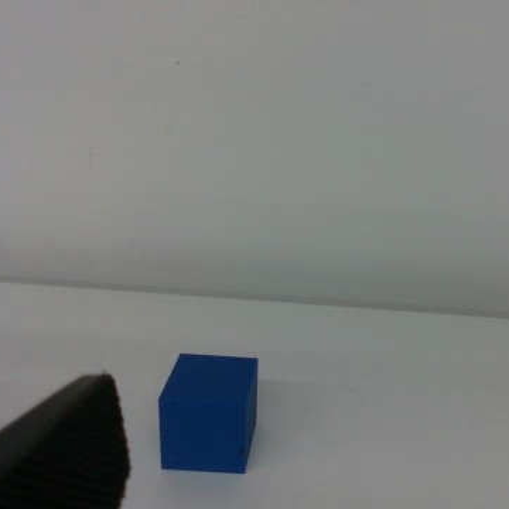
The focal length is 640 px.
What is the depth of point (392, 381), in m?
0.50
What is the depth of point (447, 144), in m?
0.61
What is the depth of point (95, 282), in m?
0.66
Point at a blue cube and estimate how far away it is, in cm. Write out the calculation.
Pixel: (209, 413)
Opposite edges: (203, 471), (210, 356)
Size in the image = √((210 - 203)² + (471 - 356)²) = 115 px
Actual size ≈ 7.0 cm
Depth = focal length × actual size / size in the image = 640 × 7.0 / 115 = 39.0 cm
